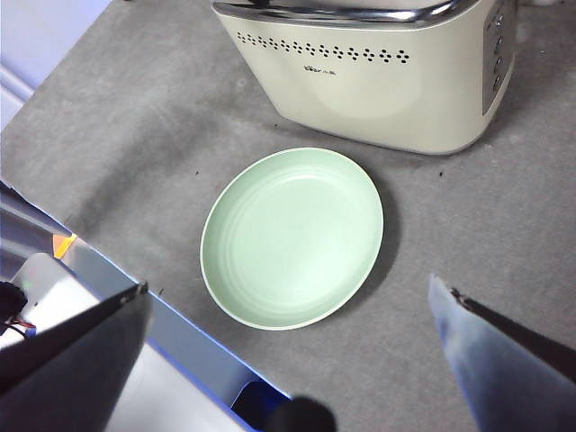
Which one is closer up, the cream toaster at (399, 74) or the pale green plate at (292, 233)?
That would be the cream toaster.
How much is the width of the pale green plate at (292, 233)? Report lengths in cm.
That'd be about 20cm.
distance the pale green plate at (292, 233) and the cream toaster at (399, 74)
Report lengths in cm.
Roughly 19cm.
